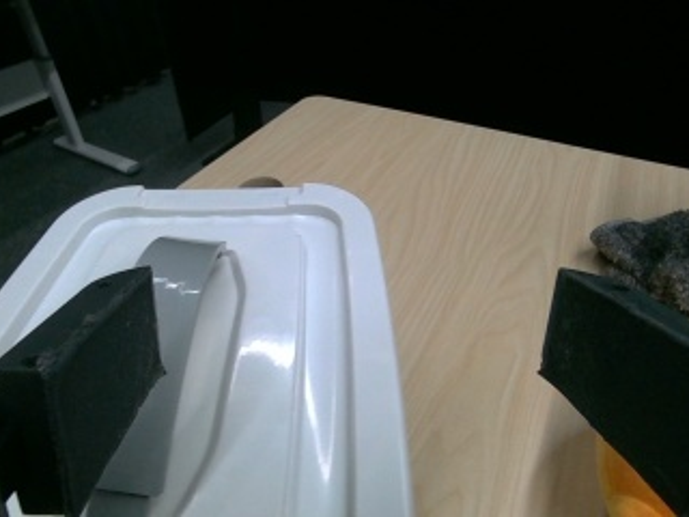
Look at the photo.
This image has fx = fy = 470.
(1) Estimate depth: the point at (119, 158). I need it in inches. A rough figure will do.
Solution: Its depth is about 72 in.
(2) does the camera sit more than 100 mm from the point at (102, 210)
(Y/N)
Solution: Y
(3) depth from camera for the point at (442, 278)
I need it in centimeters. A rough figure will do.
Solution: That's 40 cm.
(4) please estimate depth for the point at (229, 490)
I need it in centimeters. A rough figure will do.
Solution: That's 14 cm.
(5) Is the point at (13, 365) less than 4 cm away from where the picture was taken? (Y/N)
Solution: N
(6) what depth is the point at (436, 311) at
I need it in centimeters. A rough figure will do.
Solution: I'd estimate 37 cm.
